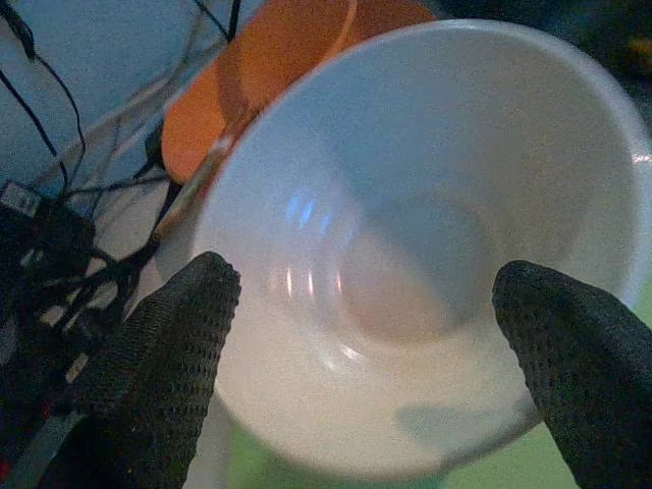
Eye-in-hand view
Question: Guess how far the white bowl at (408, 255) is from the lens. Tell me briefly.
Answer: I'd say 6.7 inches.

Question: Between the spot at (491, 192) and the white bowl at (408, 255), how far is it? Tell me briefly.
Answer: Roughly 1.6 inches in a straight line.

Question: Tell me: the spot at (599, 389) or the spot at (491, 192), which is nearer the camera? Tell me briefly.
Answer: Going with the spot at (599, 389).

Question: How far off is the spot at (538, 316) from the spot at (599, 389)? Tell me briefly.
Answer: Just about 0.8 inches.

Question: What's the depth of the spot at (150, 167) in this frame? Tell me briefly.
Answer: The depth is 19.1 inches.

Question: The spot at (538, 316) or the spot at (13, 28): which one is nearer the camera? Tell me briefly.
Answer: It's the spot at (538, 316).

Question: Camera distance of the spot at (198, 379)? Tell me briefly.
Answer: Roughly 3.1 inches.

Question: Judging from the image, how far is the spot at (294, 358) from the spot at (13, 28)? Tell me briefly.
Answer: Roughly 15.4 inches.

